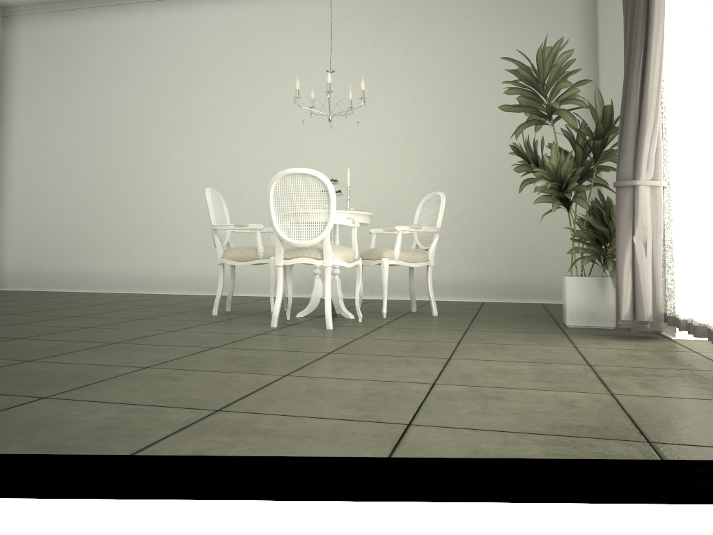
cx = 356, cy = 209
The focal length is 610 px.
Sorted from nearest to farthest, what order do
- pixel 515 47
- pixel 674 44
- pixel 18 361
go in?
pixel 18 361 → pixel 674 44 → pixel 515 47

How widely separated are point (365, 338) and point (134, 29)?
6.44 meters

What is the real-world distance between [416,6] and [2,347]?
5858 mm

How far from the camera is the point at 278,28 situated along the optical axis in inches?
307

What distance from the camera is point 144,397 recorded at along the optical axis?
2024mm

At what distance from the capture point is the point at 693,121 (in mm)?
3028

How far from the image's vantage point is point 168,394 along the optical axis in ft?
6.79

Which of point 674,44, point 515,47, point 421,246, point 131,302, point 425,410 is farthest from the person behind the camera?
point 515,47

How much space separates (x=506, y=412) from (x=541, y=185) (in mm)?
2724

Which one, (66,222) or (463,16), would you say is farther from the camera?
(66,222)

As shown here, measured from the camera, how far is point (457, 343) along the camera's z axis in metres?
3.43

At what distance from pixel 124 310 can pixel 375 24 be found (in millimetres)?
4406

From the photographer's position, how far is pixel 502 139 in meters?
7.01

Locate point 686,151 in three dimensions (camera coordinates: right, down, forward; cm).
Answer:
(168, -29, 313)

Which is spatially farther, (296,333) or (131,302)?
(131,302)

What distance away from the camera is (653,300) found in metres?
3.64

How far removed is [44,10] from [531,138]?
6906 millimetres

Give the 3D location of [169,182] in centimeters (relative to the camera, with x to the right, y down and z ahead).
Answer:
(-243, -34, 798)

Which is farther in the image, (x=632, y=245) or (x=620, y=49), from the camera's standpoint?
(x=620, y=49)

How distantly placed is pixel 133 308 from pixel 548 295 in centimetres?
429

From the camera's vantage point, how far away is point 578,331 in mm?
4019

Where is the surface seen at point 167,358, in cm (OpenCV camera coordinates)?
(-87, 68, 282)

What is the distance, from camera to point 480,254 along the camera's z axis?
6.96 m
